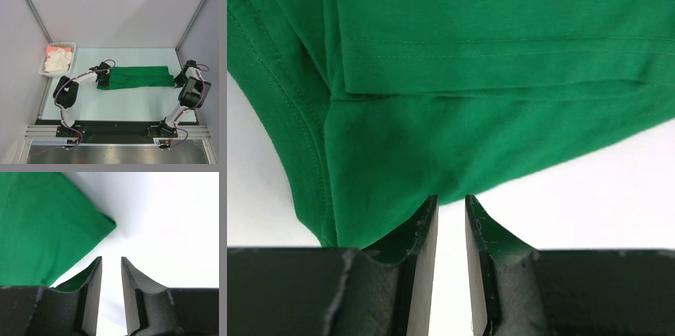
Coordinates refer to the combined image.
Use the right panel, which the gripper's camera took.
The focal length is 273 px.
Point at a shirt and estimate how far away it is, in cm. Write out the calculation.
Location: (472, 125)
Edges: (263, 124), (659, 124)
Size in pixels = 659 − 263 = 396 px
Actual size ≈ 23.6 cm
Distance from the camera = focal length × actual size ÷ size in pixels = 273 × 23.6 ÷ 396 = 16.3 cm
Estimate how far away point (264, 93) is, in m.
0.124
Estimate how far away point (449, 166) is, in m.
0.158
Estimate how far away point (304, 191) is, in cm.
15.1
